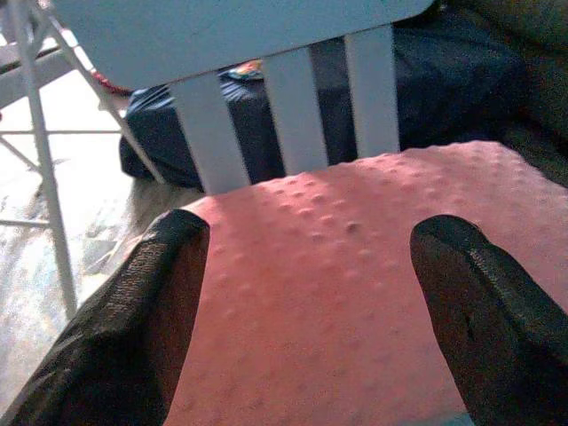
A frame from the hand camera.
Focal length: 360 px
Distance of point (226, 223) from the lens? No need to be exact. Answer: Around 12 inches.
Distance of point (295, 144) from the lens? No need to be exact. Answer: Around 14 inches.
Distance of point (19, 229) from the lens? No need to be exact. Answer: Around 36 inches.
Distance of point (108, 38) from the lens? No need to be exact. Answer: Around 11 inches.
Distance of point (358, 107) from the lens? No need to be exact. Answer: Around 15 inches.
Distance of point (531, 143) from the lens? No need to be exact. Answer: Around 35 inches.
